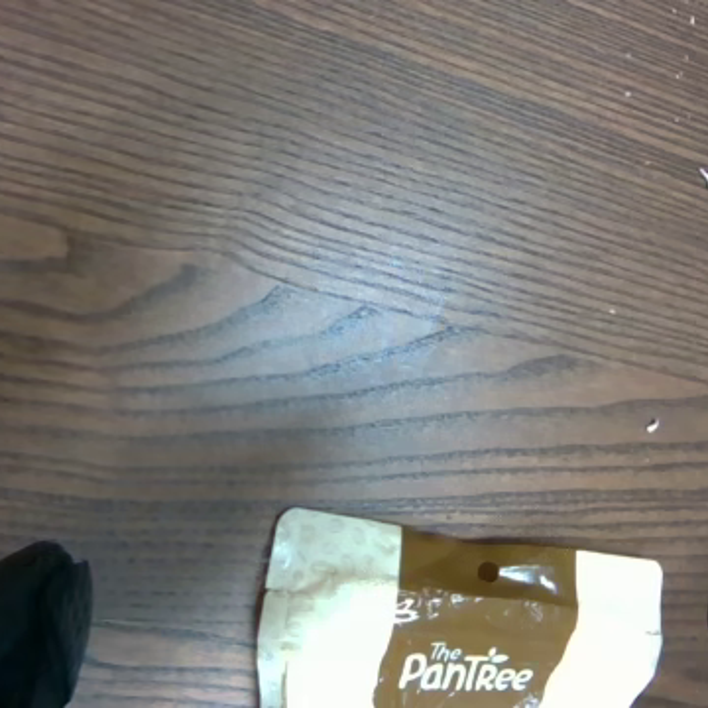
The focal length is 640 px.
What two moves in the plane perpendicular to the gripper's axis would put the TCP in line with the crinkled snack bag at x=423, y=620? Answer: It's 0.01 m to the right and 0.10 m down in the gripper's frame.
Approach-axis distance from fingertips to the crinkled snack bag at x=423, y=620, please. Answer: Looks like 0.08 m.
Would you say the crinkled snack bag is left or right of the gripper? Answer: right
